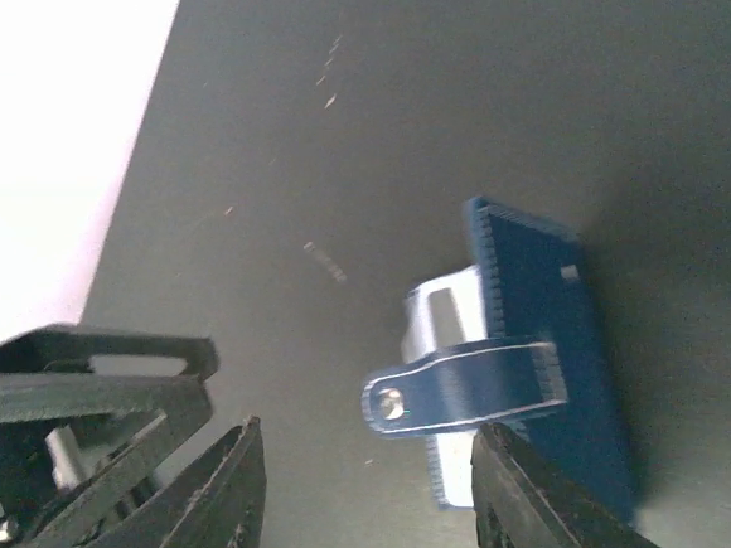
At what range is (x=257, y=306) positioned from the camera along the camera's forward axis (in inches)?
12.96

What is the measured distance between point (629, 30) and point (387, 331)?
0.168 meters

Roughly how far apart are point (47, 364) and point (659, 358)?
24.1cm

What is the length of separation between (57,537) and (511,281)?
0.154 m

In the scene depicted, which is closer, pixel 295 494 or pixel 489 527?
pixel 489 527

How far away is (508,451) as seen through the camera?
0.078 metres

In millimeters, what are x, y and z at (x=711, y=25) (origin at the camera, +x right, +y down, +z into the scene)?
(125, -89, 180)

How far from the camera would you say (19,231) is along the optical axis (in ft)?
1.670

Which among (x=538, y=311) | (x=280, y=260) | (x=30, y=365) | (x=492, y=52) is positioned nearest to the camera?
(x=538, y=311)

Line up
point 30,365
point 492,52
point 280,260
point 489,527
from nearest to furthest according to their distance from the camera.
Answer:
1. point 489,527
2. point 30,365
3. point 492,52
4. point 280,260

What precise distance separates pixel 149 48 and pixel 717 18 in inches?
20.47

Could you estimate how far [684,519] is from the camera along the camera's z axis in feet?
0.534

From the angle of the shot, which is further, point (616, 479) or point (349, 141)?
point (349, 141)

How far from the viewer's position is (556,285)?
17.3cm

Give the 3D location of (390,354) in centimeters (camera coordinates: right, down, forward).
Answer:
(1.2, 4.1, 25.1)

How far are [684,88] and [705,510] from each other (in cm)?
14.7

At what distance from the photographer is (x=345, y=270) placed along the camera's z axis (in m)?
0.280

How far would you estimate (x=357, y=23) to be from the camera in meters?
0.304

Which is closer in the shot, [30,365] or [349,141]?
[30,365]

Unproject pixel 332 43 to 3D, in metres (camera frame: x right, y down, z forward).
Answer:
(-0.022, -0.148, 0.317)

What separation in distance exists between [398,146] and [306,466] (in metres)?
0.186

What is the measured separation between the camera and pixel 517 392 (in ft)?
0.447

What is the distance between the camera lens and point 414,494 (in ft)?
0.756
